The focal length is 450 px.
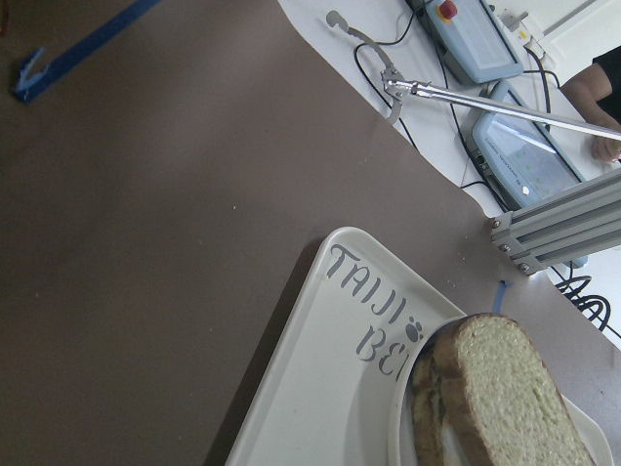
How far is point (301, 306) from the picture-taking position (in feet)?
0.991

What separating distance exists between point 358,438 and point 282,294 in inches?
4.22

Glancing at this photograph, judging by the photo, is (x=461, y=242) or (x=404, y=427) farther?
(x=461, y=242)

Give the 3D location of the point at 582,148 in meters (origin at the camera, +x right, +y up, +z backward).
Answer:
(0.635, 0.196, -1.060)

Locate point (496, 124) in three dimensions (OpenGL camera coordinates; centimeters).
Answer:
(31.5, 18.3, -77.0)

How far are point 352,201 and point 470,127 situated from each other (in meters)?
0.459

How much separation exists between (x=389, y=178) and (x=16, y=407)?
318 millimetres

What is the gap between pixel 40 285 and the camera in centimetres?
22.7

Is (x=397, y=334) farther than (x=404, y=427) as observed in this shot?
Yes

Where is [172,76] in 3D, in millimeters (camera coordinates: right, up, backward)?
(-96, 108, -315)

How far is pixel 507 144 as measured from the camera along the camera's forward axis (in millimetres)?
771

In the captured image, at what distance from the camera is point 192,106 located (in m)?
0.316

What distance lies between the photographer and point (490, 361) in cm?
32.7

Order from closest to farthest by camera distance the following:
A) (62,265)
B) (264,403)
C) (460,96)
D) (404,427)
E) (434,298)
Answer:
(62,265) < (264,403) < (404,427) < (434,298) < (460,96)

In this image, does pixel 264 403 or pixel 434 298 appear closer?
pixel 264 403

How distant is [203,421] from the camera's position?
0.248m

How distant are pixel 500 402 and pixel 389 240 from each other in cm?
14.6

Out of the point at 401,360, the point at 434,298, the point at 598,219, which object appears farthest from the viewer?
the point at 598,219

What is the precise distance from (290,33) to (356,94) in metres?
0.080

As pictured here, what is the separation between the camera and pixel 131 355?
0.785 feet

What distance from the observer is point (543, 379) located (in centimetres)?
35.3

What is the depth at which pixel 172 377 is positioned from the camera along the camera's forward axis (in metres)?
0.247

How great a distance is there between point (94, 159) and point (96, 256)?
2.31 inches
